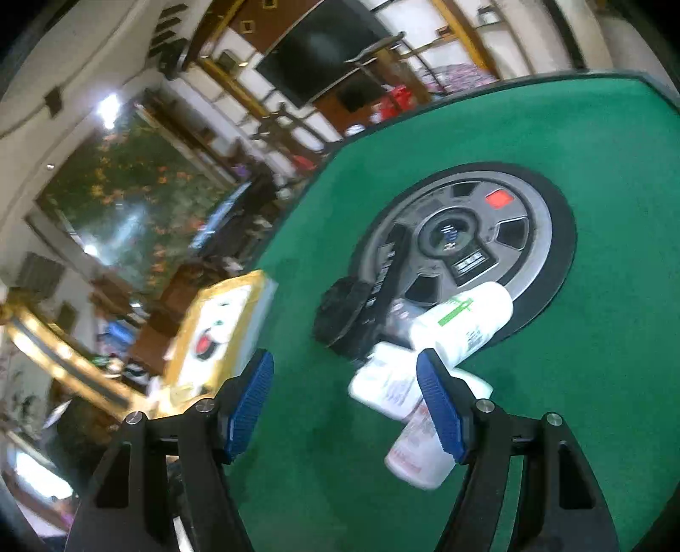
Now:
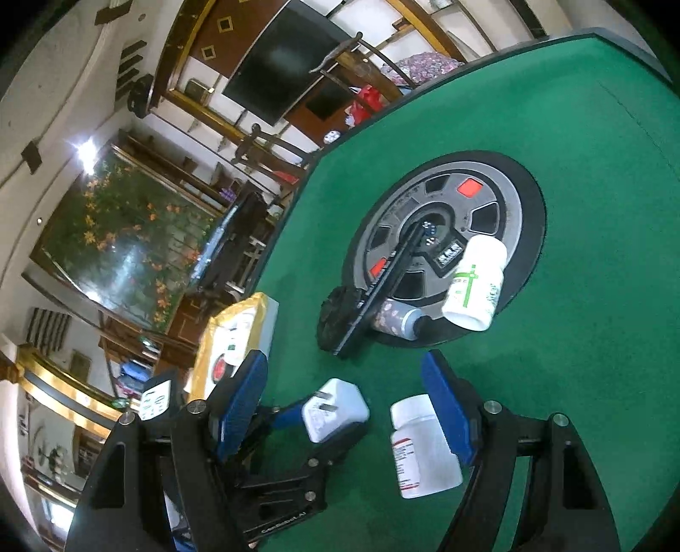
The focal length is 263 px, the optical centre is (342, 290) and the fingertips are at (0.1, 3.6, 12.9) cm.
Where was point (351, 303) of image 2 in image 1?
[357, 297]
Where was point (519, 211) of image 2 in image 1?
[549, 231]
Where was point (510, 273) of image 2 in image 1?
[534, 291]
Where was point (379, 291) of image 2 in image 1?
[388, 290]
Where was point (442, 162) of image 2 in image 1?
[471, 169]
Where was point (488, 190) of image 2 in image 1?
[519, 204]
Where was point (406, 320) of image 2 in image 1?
[415, 323]
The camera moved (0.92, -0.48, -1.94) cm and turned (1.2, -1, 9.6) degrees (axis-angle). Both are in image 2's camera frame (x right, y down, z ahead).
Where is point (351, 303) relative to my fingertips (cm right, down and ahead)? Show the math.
Same point in image 1: (357, 297)
Lens distortion: small
Corrected for the turn = (357, 297) rotated by (-1.2, 1, -9.6) degrees = (363, 300)
Parallax in x = 363 - 351 = 12 px
Pixels from centre = 363 - 342 = 21 px
Depth = (focal length × move right - pixels from centre × move ahead) / parallax = (263 × 0.92 - 21 × (-1.94)) / 12 = (241.96 - (-40.74)) / 12 = 282.7 / 12 = 23.6 cm
Right of the camera = (x - centre x) × depth / focal length = (351 - 342) × 23.6 / 263 = 0.8 cm
Down from the camera = (y - centre y) × depth / focal length = (303 - 290) × 23.6 / 263 = 1.2 cm
Offset = (right, down, depth) - fingertips = (0.8, 1.2, 23.6) - (0.1, 3.6, 12.9) = (0.7, -2.4, 10.7) cm
Would closing now pinch that exact spot? no
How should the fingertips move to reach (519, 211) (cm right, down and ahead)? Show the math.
Same point in image 1: (549, 231)
Lens distortion: too large to triangulate
Depth by eye ≈ 17.3 cm
Right of the camera ≈ 14.7 cm
Down from the camera ≈ -6.5 cm
Offset = (right, down, depth) - fingertips = (14.7, -6.5, 17.3) - (0.1, 3.6, 12.9) = (14.6, -10.1, 4.4) cm
Would closing now pinch that exact spot? no
